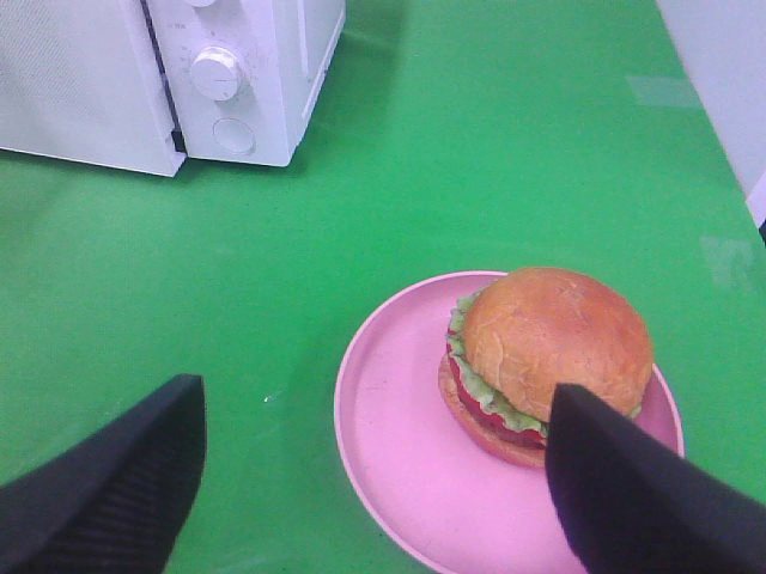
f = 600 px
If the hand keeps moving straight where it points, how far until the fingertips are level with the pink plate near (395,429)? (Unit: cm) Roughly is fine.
~22cm

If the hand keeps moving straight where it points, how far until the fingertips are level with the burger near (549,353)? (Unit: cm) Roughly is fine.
~17cm

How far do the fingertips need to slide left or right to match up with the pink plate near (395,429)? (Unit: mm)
right: 12mm

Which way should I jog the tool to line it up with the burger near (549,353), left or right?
right

